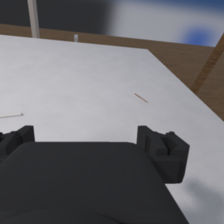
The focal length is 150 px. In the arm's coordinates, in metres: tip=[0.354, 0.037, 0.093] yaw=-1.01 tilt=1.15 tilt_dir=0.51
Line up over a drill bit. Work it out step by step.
Drill bit: at (140, 97)
Spot straight below the gripper: (79, 193)
Offset right in the image ≈ 0.179 m
Offset up in the image ≈ 0.313 m
Image right, in the arm's axes = (cos(yaw), sin(yaw)) = (cos(-1.01), sin(-1.01)) = (0.532, -0.847)
Image up, in the arm's axes = (-sin(yaw), cos(yaw)) = (0.847, 0.532)
Move = offset right × image right + offset up × image up = 0.179 × (0.532, -0.847) + 0.313 × (0.847, 0.532) = (0.360, 0.015) m
Goal = tip + move = (0.354, 0.037) + (0.360, 0.015) = (0.714, 0.052) m
Length of the move = √(0.360² + 0.015²) = 0.360 m
Lined up before the move (within 0.02 m)? 0.360 ≥ 0.02, so no
